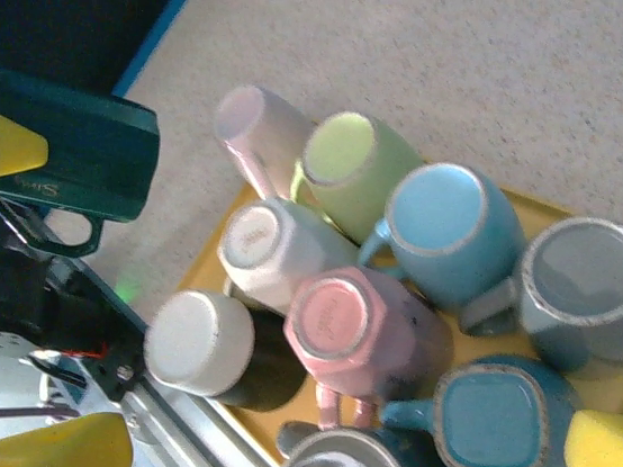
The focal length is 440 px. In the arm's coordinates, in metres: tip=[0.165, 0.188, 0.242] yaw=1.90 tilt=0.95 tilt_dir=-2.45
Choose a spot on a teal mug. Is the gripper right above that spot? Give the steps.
Teal mug: pixel (497, 416)
Where the gripper would land: (470, 444)
Offset right in the picture ≈ 0.013 m
Offset up in the picture ≈ 0.011 m
Picture right, in the arm's axes = (cos(yaw), sin(yaw)) = (cos(1.90), sin(1.90)) = (-0.323, 0.946)
Picture up, in the arm's axes = (-sin(yaw), cos(yaw)) = (-0.946, -0.323)
Move = offset right * picture right + offset up * picture up = 0.013 * (-0.323, 0.946) + 0.011 * (-0.946, -0.323) = (-0.015, 0.009) m
New position = tip + move = (0.165, 0.188) + (-0.015, 0.009) = (0.150, 0.197) m
Length of the move = sqrt((-0.015)^2 + 0.009^2) = 0.017 m
Lined up (within 0.02 m)? 0.017 < 0.02, so yes
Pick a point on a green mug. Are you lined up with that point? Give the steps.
Green mug: pixel (354, 161)
Where the gripper would land: (470, 444)
Offset right in the picture ≈ -0.052 m
Offset up in the picture ≈ 0.168 m
Picture right, in the arm's axes = (cos(yaw), sin(yaw)) = (cos(1.90), sin(1.90)) = (-0.323, 0.946)
Picture up, in the arm's axes = (-sin(yaw), cos(yaw)) = (-0.946, -0.323)
Move = offset right * picture right + offset up * picture up = -0.052 * (-0.323, 0.946) + 0.168 * (-0.946, -0.323) = (-0.142, -0.103) m
New position = tip + move = (0.165, 0.188) + (-0.142, -0.103) = (0.023, 0.085) m
Length of the move = sqrt((-0.142)^2 + (-0.103)^2) = 0.175 m
Lined up (within 0.02 m)? 0.175 >= 0.02, so no
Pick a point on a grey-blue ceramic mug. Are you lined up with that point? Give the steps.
Grey-blue ceramic mug: pixel (587, 293)
Where the gripper would land: (470, 444)
Offset right in the picture ≈ 0.059 m
Offset up in the picture ≈ 0.062 m
Picture right, in the arm's axes = (cos(yaw), sin(yaw)) = (cos(1.90), sin(1.90)) = (-0.323, 0.946)
Picture up, in the arm's axes = (-sin(yaw), cos(yaw)) = (-0.946, -0.323)
Move = offset right * picture right + offset up * picture up = 0.059 * (-0.323, 0.946) + 0.062 * (-0.946, -0.323) = (-0.078, 0.036) m
New position = tip + move = (0.165, 0.188) + (-0.078, 0.036) = (0.087, 0.224) m
Length of the move = sqrt((-0.078)^2 + 0.036^2) = 0.086 m
Lined up (within 0.02 m)? 0.086 >= 0.02, so no
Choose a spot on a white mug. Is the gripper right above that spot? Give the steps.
White mug: pixel (277, 243)
Where the gripper would land: (470, 444)
Offset right in the picture ≈ -0.103 m
Offset up in the picture ≈ 0.119 m
Picture right, in the arm's axes = (cos(yaw), sin(yaw)) = (cos(1.90), sin(1.90)) = (-0.323, 0.946)
Picture up, in the arm's axes = (-sin(yaw), cos(yaw)) = (-0.946, -0.323)
Move = offset right * picture right + offset up * picture up = -0.103 * (-0.323, 0.946) + 0.119 * (-0.946, -0.323) = (-0.079, -0.136) m
New position = tip + move = (0.165, 0.188) + (-0.079, -0.136) = (0.086, 0.052) m
Length of the move = sqrt((-0.079)^2 + (-0.136)^2) = 0.157 m
Lined up (within 0.02 m)? 0.157 >= 0.02, so no
